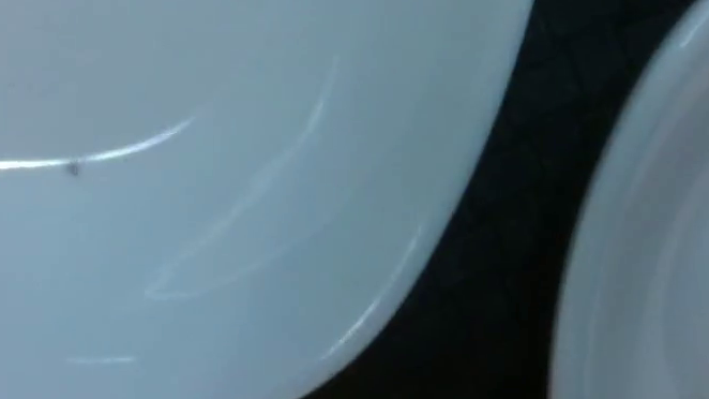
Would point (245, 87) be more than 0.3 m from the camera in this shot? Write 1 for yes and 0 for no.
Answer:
0
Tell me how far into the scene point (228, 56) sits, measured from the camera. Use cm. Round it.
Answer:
14 cm.
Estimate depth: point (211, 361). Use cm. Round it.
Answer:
13 cm.
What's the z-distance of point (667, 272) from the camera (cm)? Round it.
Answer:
16 cm.
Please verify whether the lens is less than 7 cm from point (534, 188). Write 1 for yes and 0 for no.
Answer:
0
